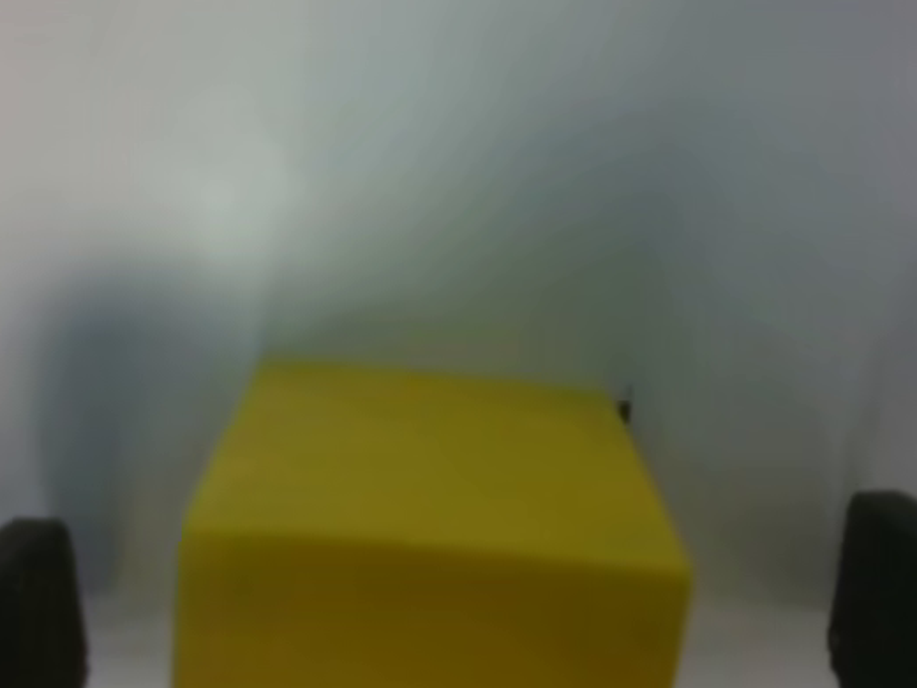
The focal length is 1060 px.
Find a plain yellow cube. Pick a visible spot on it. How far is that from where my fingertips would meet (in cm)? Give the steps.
Where the fingertips would meet: pixel (445, 567), depth: about 12.0 cm
Plain yellow cube: pixel (424, 553), depth: about 8.8 cm
Forward = object depth - fingertip depth = 8.8 - 12.0 = -3.2 cm
Right of the fingertips: about -0.3 cm
Down from the fingertips: about -0.9 cm
Straight-line distance = sqrt(forward^2 + right^2 + down^2) = sqrt((-3.2)^2 + (-0.3)^2 + (-0.9)^2) = 3.3 cm
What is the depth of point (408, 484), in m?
0.097
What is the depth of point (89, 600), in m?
0.131
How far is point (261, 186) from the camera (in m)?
0.117
